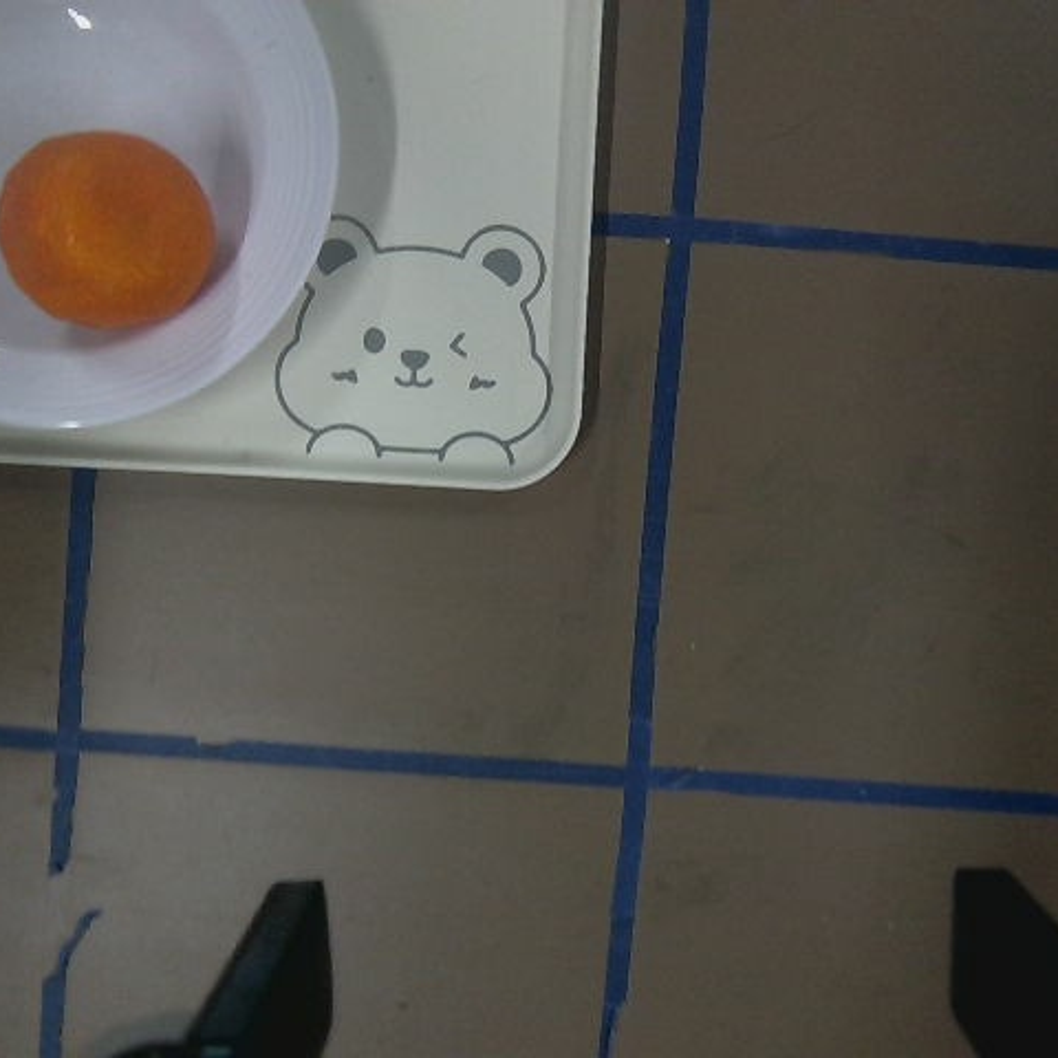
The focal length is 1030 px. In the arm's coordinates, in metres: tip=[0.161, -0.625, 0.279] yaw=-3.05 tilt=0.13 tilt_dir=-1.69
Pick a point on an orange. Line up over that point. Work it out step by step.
Orange: at (104, 225)
Where the gripper would land: (571, 674)
Offset right in the image: about -0.174 m
Offset up in the image: about 0.180 m
Image right, in the arm's axes = (cos(yaw), sin(yaw)) = (cos(-3.05), sin(-3.05)) = (-0.996, -0.091)
Image up, in the arm's axes = (-sin(yaw), cos(yaw)) = (0.091, -0.996)
Move = offset right * image right + offset up * image up = -0.174 * (-0.996, -0.091) + 0.180 * (0.091, -0.996) = (0.190, -0.163) m
Goal = tip + move = (0.161, -0.625) + (0.190, -0.163) = (0.351, -0.788) m
Distance to move = sqrt(0.190^2 + (-0.163)^2) = 0.250 m
Lined up already (within 0.02 m)? 0.250 >= 0.02, so no
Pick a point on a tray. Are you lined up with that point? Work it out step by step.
Tray: at (424, 362)
Where the gripper would land: (571, 674)
Offset right in the image: about -0.060 m
Offset up in the image: about 0.134 m
Image right, in the arm's axes = (cos(yaw), sin(yaw)) = (cos(-3.05), sin(-3.05)) = (-0.996, -0.091)
Image up, in the arm's axes = (-sin(yaw), cos(yaw)) = (0.091, -0.996)
Move = offset right * image right + offset up * image up = -0.060 * (-0.996, -0.091) + 0.134 * (0.091, -0.996) = (0.072, -0.128) m
Goal = tip + move = (0.161, -0.625) + (0.072, -0.128) = (0.233, -0.753) m
Distance to move = sqrt(0.072^2 + (-0.128)^2) = 0.147 m
Lined up (within 0.02 m)? 0.147 >= 0.02, so no
